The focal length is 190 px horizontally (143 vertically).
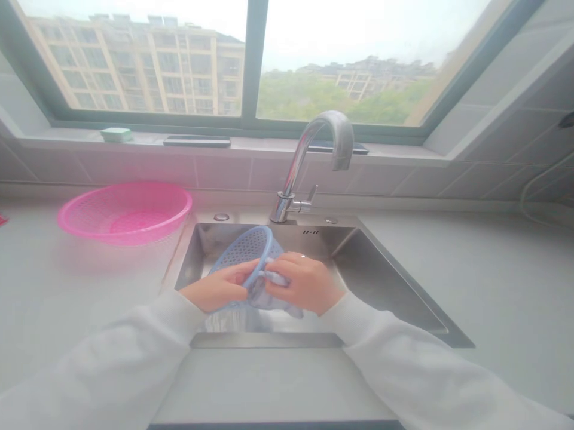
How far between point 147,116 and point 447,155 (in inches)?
34.81

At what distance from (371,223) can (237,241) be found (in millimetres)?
448

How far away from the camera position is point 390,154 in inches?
23.02

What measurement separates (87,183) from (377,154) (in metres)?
0.814

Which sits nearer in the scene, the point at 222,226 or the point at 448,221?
the point at 222,226

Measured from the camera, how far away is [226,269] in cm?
28.2

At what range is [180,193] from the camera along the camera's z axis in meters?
0.502

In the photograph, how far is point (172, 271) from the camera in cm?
33.2

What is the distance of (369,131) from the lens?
66.9 centimetres

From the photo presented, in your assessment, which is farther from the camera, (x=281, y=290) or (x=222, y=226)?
(x=222, y=226)

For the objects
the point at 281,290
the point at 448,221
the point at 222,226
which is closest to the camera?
the point at 281,290

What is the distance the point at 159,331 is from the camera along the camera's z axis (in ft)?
0.630

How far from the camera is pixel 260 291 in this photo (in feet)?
0.955

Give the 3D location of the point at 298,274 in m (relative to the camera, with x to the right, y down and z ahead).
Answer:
(0.013, 0.110, 0.273)

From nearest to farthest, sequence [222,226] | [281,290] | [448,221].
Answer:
[281,290], [222,226], [448,221]

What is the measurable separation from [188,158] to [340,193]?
46.0cm

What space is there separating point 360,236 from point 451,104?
52.3cm

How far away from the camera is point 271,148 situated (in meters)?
0.492

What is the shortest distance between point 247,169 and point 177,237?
0.298 metres

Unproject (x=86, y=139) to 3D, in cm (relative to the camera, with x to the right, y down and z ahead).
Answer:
(-49.5, -25.4, 37.0)

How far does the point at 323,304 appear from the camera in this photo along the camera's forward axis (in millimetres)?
281

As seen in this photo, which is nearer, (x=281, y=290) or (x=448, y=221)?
(x=281, y=290)

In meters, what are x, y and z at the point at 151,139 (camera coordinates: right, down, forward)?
(-0.348, -0.262, 0.425)
